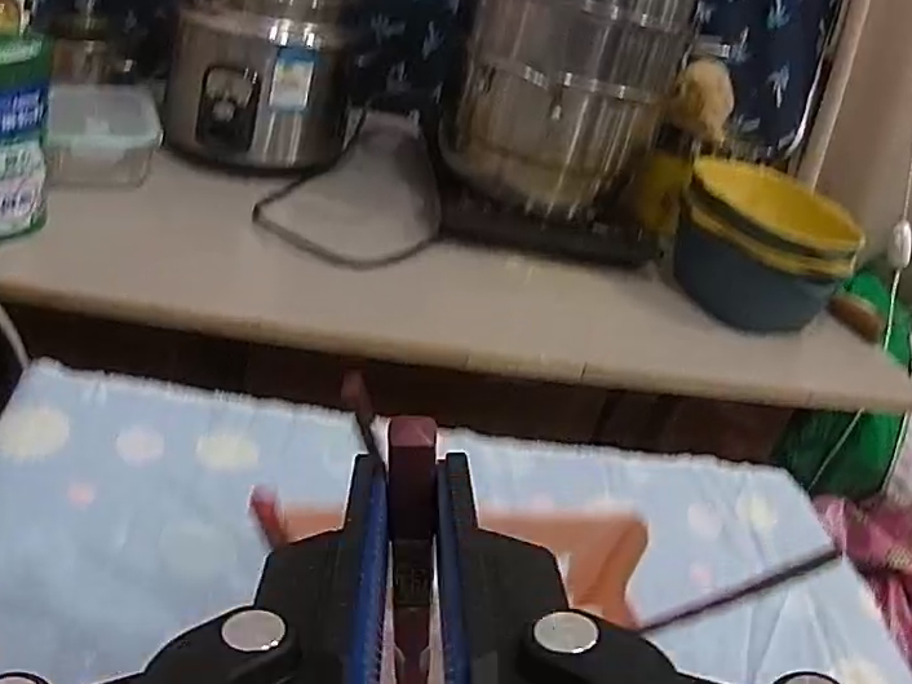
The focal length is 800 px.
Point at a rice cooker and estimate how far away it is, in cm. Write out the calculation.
Position in the image: (268, 78)
Opposite edges: (173, 55), (350, 70)
Size in pixels = √((350 − 173)² + (70 − 55)²) = 178 px
Physical size ≈ 21.6 cm
Distance from the camera = focal length × physical size ÷ size in pixels = 800 × 21.6 ÷ 178 = 97.1 cm
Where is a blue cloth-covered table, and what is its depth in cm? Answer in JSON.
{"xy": [100, 595], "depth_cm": 41.5}
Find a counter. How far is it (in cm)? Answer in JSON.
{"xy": [410, 310], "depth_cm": 76.7}
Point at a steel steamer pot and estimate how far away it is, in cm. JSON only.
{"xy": [571, 78], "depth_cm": 83.8}
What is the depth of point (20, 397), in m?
0.56
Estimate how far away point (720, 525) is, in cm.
60.6
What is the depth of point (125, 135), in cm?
83.9
